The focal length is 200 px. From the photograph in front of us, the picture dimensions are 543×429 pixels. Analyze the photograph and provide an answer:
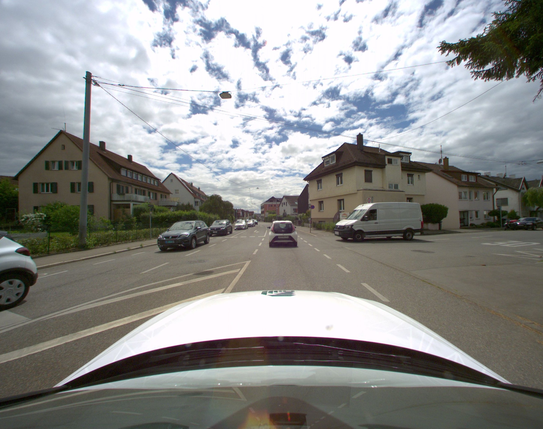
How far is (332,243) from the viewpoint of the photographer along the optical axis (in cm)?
1207

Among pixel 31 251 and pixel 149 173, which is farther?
pixel 149 173

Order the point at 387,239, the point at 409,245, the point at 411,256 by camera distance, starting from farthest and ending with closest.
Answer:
the point at 387,239 > the point at 409,245 > the point at 411,256

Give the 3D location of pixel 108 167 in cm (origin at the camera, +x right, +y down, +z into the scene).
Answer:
(-2280, -619, 2775)

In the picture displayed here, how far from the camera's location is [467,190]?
91.2 ft

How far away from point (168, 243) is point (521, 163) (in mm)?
31621

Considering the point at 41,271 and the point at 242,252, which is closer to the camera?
the point at 41,271

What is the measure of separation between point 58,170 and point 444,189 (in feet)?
167

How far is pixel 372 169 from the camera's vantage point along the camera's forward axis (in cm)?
2185

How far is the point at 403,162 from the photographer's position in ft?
80.7

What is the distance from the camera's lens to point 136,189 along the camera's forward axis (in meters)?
31.9

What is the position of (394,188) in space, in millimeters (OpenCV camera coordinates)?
(13168, -2670, 22494)

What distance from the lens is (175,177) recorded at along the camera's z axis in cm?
5289

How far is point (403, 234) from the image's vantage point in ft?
44.0

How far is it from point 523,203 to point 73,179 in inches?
2698

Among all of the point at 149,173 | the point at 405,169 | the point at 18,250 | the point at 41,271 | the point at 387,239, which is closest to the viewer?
the point at 18,250

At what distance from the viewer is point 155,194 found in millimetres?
37088

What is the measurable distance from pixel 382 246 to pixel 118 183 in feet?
106

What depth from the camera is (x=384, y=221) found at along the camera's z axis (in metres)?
13.2

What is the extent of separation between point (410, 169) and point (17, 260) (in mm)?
29130

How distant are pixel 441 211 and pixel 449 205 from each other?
818cm

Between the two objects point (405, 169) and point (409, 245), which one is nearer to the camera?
point (409, 245)

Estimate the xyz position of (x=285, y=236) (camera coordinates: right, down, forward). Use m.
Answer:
(0.54, 1.22, 10.99)
